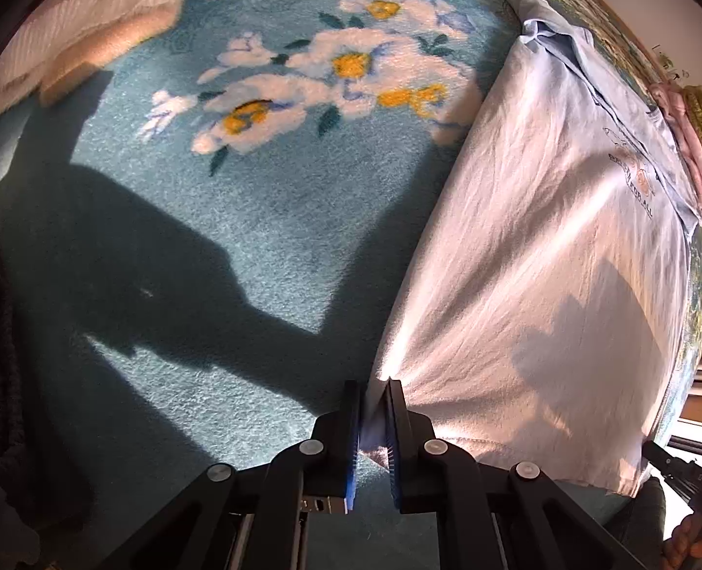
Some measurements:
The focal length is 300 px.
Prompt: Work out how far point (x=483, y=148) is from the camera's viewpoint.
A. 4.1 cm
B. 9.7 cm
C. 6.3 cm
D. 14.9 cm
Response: D

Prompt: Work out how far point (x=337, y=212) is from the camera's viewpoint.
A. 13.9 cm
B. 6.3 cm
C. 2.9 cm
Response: A

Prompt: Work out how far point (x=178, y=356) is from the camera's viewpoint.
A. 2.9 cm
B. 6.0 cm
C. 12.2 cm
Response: C

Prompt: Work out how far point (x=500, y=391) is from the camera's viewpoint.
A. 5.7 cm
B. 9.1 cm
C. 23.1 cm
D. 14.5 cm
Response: D

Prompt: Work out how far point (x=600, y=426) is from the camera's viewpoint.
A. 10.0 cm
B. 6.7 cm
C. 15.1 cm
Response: C

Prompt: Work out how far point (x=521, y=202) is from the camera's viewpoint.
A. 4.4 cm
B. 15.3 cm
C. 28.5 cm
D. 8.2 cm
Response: B

